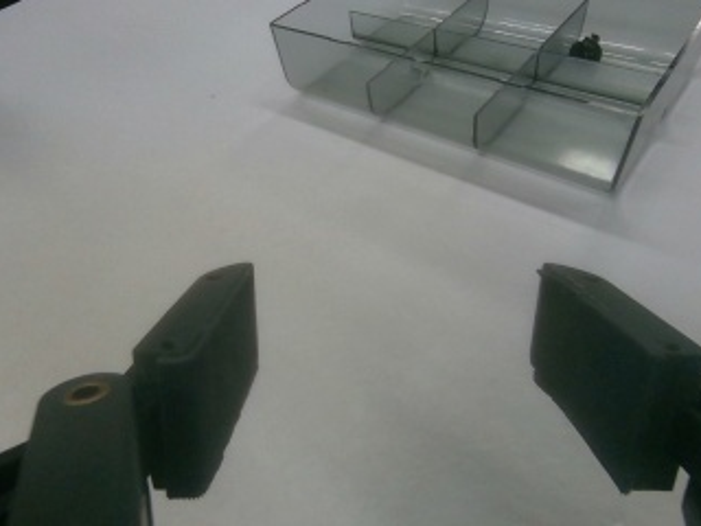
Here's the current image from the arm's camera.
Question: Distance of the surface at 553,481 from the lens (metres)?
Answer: 0.136 metres

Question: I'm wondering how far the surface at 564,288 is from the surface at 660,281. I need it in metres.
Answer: 0.113 metres

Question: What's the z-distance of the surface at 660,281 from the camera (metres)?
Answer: 0.171 metres

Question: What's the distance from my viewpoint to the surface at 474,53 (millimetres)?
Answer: 271 millimetres

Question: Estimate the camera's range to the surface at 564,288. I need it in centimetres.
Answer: 8.6 centimetres

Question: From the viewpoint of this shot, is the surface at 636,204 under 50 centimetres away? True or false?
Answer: true

